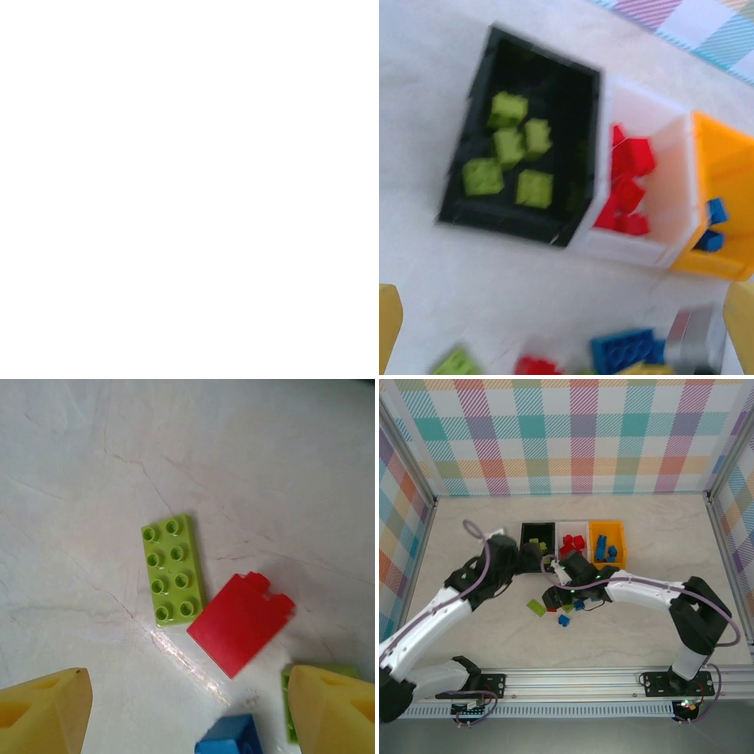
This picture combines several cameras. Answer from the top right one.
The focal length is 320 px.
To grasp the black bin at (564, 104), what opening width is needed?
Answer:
It's about 120mm across.
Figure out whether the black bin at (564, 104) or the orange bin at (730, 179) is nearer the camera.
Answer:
The black bin is the nearer one.
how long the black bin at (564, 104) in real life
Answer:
Looks like 179mm.
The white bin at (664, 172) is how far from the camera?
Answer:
Somewhere near 378mm.
